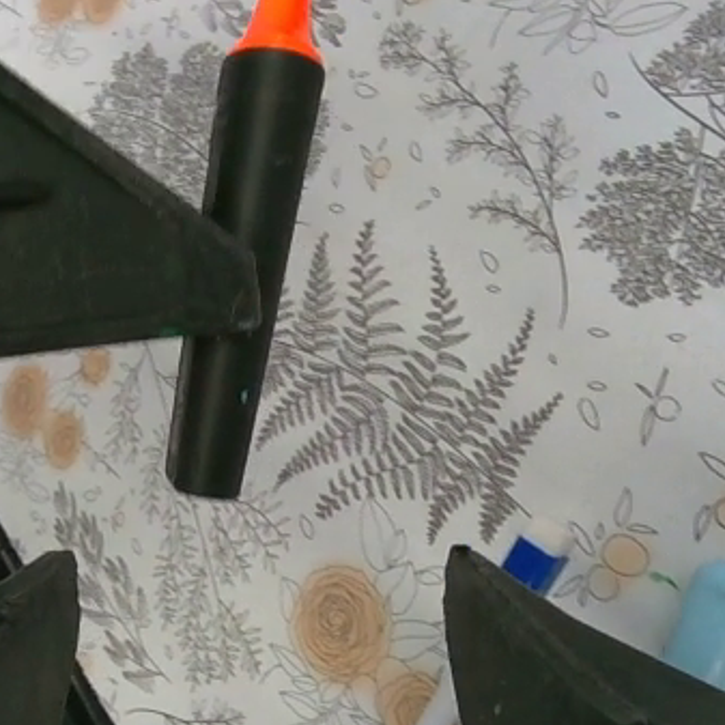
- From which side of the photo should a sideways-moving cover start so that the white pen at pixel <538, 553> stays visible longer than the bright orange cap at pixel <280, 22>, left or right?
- left
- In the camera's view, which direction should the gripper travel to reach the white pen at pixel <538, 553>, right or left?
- right
